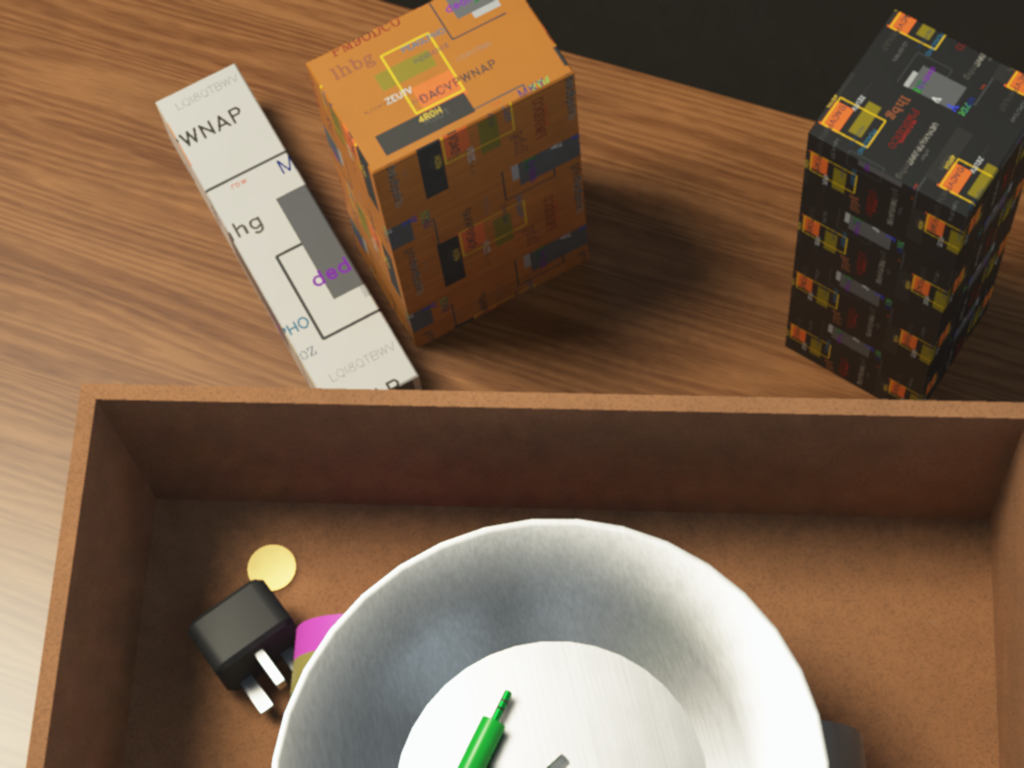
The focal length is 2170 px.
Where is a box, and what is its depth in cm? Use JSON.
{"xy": [456, 157], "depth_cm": 91.3}
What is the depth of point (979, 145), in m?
0.843
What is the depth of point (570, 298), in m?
1.050
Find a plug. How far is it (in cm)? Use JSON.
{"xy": [485, 737], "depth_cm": 87.2}
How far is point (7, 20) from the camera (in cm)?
113.9
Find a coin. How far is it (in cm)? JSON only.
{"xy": [273, 566], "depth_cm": 99.9}
